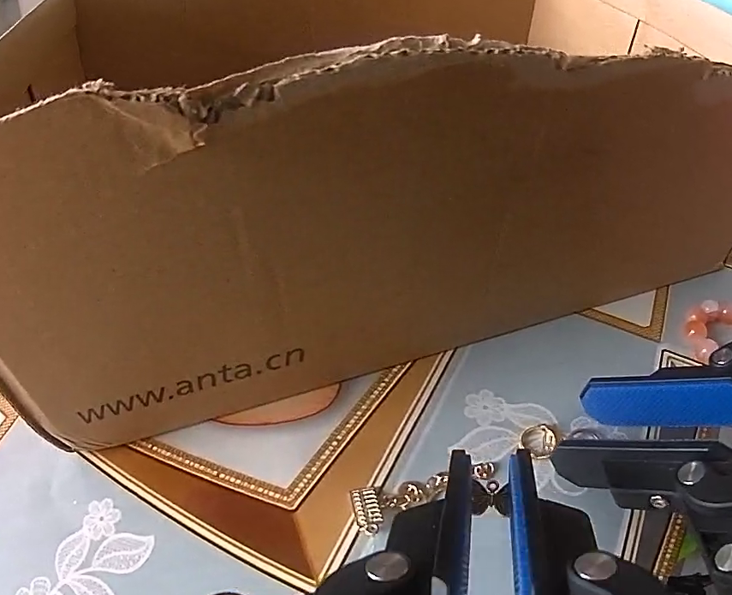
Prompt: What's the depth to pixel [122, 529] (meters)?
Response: 0.138 meters

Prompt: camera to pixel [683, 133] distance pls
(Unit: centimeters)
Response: 13.6 centimeters

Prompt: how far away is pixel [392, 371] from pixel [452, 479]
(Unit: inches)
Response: 3.0 inches

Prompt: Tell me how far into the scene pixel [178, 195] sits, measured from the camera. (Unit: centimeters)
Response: 10.6 centimeters

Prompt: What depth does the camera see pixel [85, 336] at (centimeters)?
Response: 12.3 centimeters

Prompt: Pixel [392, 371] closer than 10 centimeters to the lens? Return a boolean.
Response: False

